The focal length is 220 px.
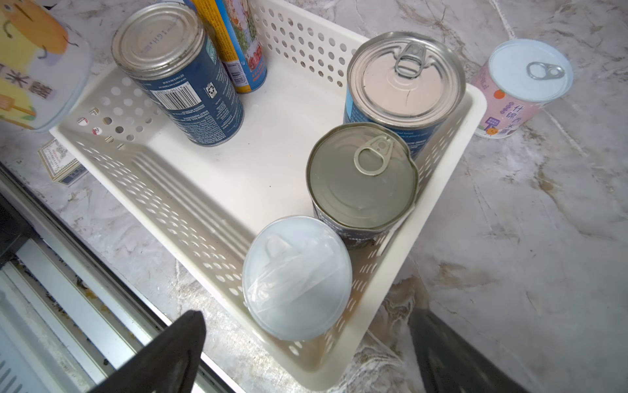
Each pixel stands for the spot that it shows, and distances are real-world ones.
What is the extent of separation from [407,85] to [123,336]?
0.347 metres

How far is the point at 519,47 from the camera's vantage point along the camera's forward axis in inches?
9.07

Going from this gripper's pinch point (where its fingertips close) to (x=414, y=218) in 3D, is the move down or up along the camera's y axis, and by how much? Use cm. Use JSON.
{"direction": "up", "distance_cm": 3.5}

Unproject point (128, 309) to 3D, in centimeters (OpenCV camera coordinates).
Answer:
(-19.5, 11.4, 23.7)

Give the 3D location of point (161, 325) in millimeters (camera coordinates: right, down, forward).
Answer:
(-154, 127, 230)

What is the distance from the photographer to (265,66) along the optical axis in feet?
1.020

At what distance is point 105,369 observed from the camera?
219 mm

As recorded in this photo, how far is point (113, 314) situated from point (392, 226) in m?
0.298

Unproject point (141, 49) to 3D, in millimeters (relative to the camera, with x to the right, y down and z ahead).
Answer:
(-152, -122, 199)

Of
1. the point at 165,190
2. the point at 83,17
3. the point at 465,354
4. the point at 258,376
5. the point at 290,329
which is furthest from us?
the point at 83,17

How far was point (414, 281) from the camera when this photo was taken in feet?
0.730

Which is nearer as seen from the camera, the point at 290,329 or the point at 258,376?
the point at 290,329

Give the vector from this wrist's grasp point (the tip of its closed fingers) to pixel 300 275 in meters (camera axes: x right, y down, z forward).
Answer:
(-0.007, -0.001, 0.051)

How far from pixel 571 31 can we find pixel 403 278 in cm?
40.9

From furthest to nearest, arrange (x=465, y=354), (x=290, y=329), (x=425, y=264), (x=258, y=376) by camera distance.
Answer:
(x=425, y=264), (x=258, y=376), (x=290, y=329), (x=465, y=354)

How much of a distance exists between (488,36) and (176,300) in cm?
51.7

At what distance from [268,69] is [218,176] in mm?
164

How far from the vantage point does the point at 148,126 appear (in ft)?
0.941

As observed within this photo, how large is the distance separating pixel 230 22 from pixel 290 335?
27.3 centimetres

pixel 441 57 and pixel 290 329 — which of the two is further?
pixel 441 57

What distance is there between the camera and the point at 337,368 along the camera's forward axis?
13.4 cm

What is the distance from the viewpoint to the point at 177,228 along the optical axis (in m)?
0.203

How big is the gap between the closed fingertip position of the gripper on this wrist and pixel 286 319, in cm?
5.1

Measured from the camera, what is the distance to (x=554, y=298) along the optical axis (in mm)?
210

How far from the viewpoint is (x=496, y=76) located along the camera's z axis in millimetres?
223

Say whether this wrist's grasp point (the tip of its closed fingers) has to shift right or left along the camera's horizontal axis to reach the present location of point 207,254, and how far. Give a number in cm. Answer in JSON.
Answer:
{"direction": "left", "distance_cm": 9.2}

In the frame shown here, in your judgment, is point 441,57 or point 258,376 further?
point 258,376
